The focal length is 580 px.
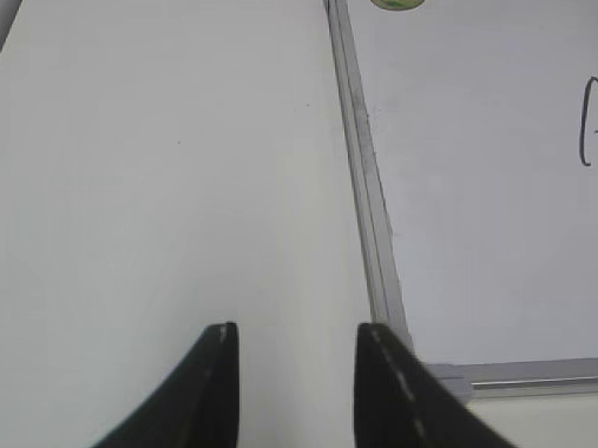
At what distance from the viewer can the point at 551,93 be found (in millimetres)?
480

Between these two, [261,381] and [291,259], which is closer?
[261,381]

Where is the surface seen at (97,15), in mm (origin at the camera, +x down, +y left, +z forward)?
(-218, 211, 598)

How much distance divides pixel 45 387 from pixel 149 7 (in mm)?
410

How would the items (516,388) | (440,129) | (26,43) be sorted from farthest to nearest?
(26,43)
(440,129)
(516,388)

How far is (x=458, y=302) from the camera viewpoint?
1.223 feet

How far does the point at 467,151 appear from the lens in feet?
1.47

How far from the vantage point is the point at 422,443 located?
0.08m

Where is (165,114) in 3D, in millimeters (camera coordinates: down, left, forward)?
(-95, 116, 499)

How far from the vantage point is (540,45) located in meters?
0.52

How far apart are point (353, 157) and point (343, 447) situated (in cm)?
21.7

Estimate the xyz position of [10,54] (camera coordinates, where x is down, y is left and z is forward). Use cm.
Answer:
(-16.8, 28.7, 56.7)

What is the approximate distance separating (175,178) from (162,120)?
0.07m

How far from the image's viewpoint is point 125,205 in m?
0.44

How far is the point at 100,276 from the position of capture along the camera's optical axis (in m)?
0.40

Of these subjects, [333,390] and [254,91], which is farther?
[254,91]

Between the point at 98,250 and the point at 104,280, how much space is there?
0.03 meters

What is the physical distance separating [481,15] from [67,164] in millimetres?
396

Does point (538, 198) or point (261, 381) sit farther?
point (538, 198)

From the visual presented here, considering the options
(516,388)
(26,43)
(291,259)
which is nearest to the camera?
(516,388)

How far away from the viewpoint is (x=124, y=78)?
533 mm

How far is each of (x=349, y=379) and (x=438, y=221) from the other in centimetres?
13.2

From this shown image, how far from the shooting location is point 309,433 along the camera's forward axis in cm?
33.1
